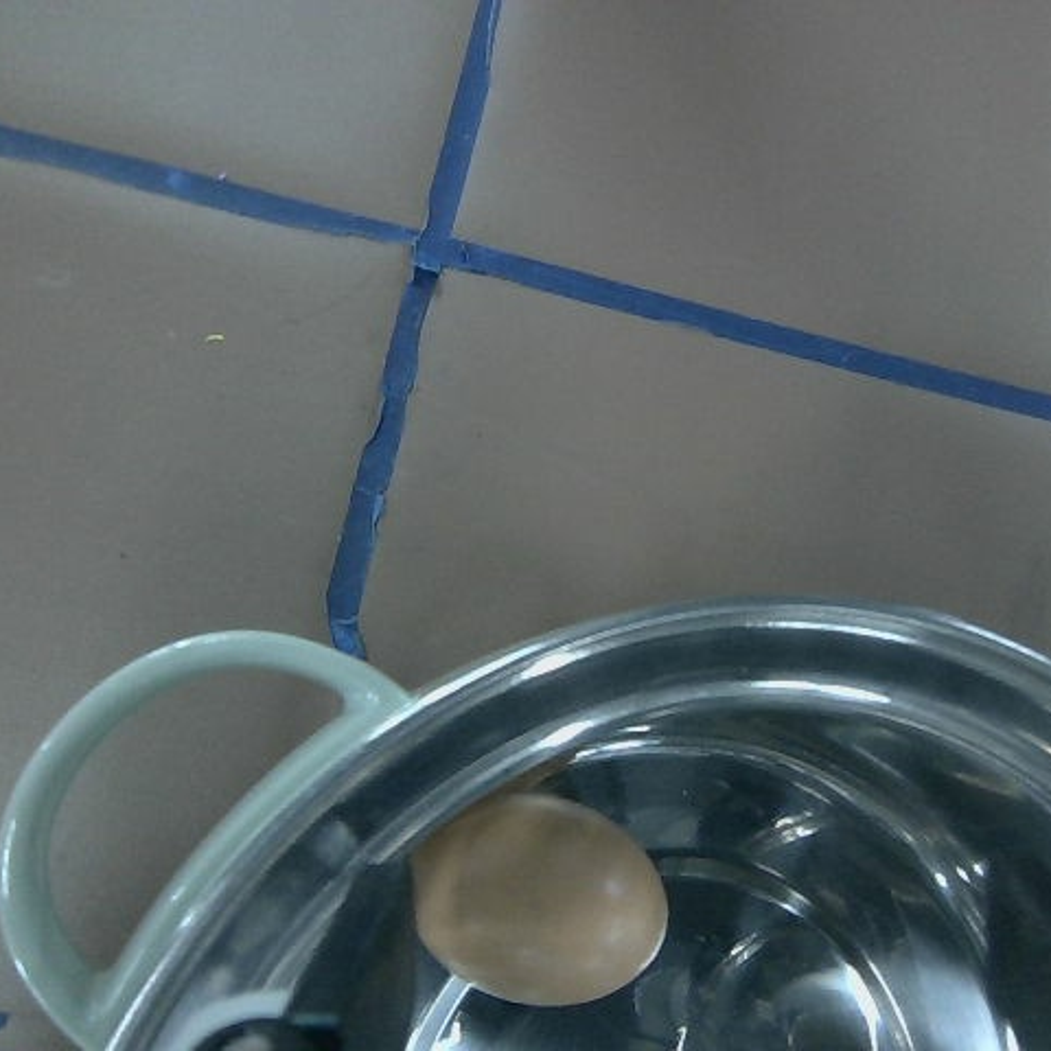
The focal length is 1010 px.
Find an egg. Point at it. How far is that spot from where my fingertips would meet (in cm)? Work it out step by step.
Where the fingertips would meet: pixel (695, 892), depth ≈ 16.0 cm
Egg: pixel (539, 898), depth ≈ 22.6 cm
Forward = object depth - fingertip depth = 22.6 - 16.0 = 6.6 cm
Right of the fingertips ≈ -3.0 cm
Down from the fingertips ≈ 2.5 cm
Straight-line distance = √(forward² + right² + down²) = √(6.6² + (-3.0)² + 2.5²) = 7.7 cm
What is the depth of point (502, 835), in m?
0.23
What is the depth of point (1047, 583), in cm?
38.2
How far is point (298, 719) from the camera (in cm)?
30.8
